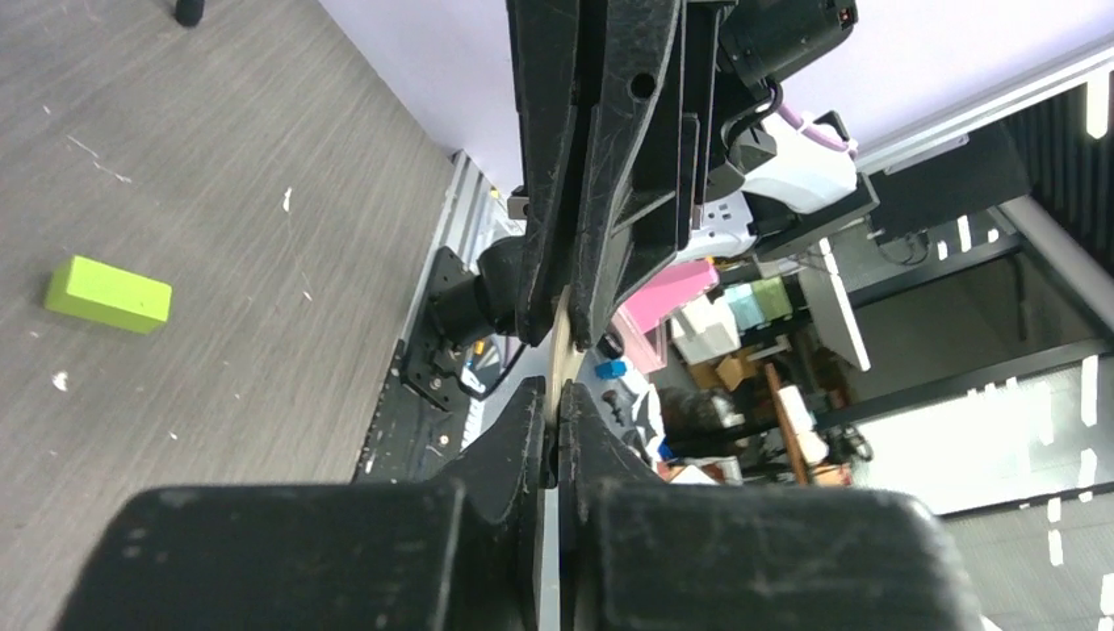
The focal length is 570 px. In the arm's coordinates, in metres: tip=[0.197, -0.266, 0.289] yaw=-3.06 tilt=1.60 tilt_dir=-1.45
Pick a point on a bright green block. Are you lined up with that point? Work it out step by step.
Bright green block: at (108, 293)
Where the gripper would land if lowered vertically: (55, 585)
Gap right in the picture ≈ -0.057 m (as if seen from straight overhead; perspective puts the point's pixel right of the landing spot)
Gap up in the picture ≈ 0.132 m
Picture right, in the arm's axes = (cos(yaw), sin(yaw)) = (cos(-3.06), sin(-3.06)) = (-0.997, -0.082)
Picture up, in the arm's axes = (-sin(yaw), cos(yaw)) = (0.082, -0.997)
Move = gap right × picture right + gap up × picture up = -0.057 × (-0.997, -0.082) + 0.132 × (0.082, -0.997) = (0.068, -0.127) m
Goal = tip + move = (0.197, -0.266) + (0.068, -0.127) = (0.265, -0.393) m
Distance to move = √(0.068² + (-0.127)²) = 0.144 m
Lined up (within 0.02 m)? 0.144 ≥ 0.02, so no
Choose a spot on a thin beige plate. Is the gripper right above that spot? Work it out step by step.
Thin beige plate: at (562, 335)
Where the gripper would land if lowered vertically: (55, 585)
Gap right in the picture ≈ -0.003 m
Gap up in the picture ≈ 0.012 m
Picture right, in the arm's axes = (cos(yaw), sin(yaw)) = (cos(-3.06), sin(-3.06)) = (-0.997, -0.082)
Picture up, in the arm's axes = (-sin(yaw), cos(yaw)) = (0.082, -0.997)
Move = gap right × picture right + gap up × picture up = -0.003 × (-0.997, -0.082) + 0.012 × (0.082, -0.997) = (0.004, -0.012) m
Goal = tip + move = (0.197, -0.266) + (0.004, -0.012) = (0.201, -0.278) m
Distance to move = √(0.004² + (-0.012)²) = 0.013 m
Lined up (within 0.02 m)? 0.013 < 0.02, so yes
